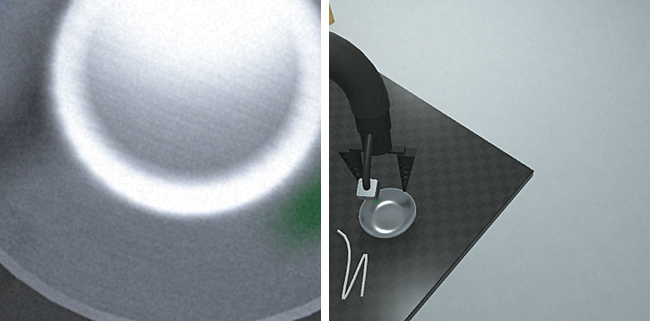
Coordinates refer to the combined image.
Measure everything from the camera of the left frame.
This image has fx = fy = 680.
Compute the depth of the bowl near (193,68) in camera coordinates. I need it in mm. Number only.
167

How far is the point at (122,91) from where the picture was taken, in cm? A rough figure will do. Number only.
17

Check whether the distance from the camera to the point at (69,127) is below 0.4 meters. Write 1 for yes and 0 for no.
1

